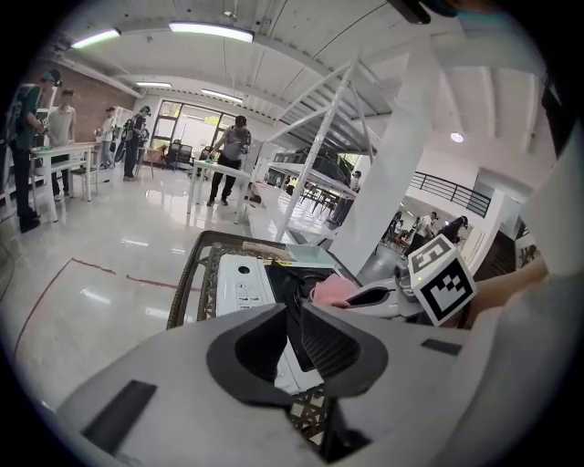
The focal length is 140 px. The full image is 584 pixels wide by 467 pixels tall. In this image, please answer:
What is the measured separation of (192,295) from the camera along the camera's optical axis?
256mm

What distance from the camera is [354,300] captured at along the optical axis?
0.660 feet

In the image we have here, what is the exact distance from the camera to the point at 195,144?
147.29 inches

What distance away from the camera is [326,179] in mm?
874

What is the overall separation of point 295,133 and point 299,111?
0.52 m

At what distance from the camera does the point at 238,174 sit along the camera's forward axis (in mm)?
1813

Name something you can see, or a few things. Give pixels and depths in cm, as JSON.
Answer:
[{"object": "white stair post", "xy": [314, 147], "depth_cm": 72.1}, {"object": "pale flat box", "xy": [306, 257], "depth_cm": 58.4}, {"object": "cloth", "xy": [329, 290], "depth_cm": 25.5}]

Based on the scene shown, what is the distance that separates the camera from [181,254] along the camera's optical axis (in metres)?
1.09

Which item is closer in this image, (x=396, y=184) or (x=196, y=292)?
(x=196, y=292)

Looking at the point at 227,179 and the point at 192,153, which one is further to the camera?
the point at 192,153

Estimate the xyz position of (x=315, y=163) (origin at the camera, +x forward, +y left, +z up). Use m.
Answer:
(1.028, -0.184, 0.568)

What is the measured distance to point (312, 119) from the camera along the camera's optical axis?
2.774 ft

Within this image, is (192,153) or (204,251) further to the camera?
(192,153)

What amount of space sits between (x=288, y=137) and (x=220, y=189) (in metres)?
2.41

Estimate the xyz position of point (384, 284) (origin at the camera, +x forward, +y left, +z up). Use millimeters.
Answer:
(192, -150, -82)

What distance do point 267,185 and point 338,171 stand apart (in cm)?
178.4

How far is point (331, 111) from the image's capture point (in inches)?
24.69

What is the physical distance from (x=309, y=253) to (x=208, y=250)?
1.346 ft
